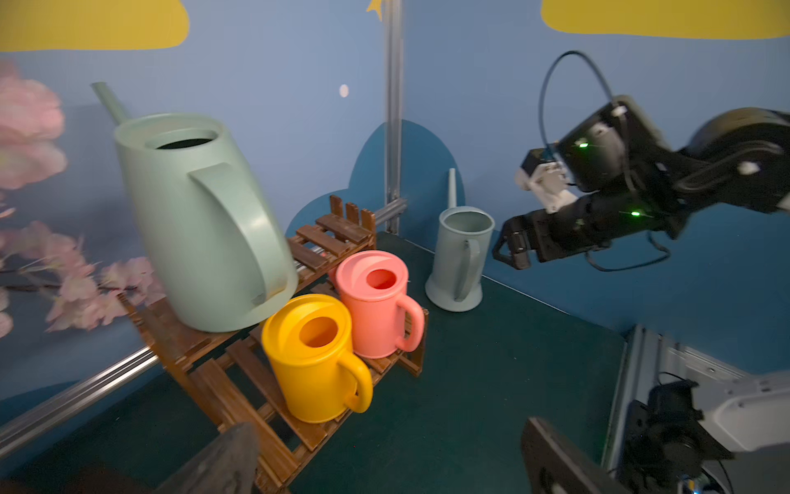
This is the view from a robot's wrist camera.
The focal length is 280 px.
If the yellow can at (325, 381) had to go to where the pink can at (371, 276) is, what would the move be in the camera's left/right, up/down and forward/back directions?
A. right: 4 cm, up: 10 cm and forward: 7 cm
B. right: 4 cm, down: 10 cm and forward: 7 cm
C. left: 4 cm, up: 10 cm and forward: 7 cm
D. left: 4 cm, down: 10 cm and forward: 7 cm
A
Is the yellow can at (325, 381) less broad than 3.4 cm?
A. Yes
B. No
B
